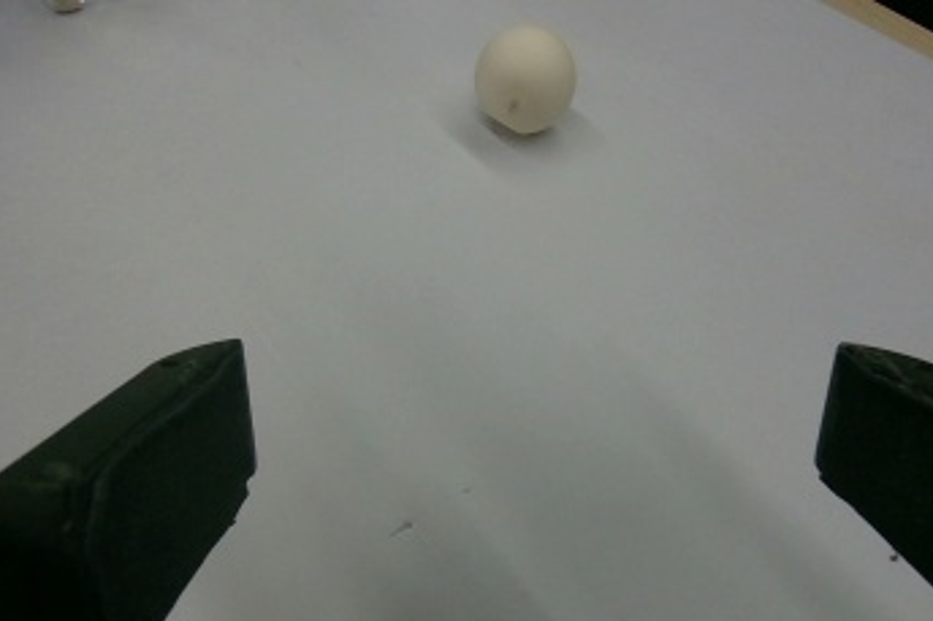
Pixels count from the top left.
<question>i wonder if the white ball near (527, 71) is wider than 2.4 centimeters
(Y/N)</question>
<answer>Y</answer>
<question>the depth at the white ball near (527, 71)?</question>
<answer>Somewhere near 0.21 meters.</answer>
